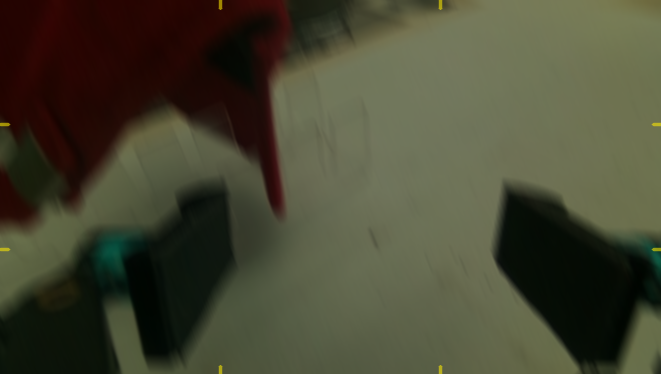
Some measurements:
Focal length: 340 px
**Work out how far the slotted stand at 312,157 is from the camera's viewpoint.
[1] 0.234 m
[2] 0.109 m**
[1]

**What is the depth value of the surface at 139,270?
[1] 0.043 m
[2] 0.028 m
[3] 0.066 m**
[3]

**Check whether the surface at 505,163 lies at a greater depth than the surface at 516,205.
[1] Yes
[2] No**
[1]

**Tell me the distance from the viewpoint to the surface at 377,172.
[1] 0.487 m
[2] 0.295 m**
[2]

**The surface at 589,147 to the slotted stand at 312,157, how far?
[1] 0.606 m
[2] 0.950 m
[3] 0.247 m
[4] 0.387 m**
[3]

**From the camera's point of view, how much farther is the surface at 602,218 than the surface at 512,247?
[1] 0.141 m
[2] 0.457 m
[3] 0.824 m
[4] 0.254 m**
[1]

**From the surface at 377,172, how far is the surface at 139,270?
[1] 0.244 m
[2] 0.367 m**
[1]

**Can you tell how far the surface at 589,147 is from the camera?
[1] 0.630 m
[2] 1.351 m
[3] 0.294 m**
[3]

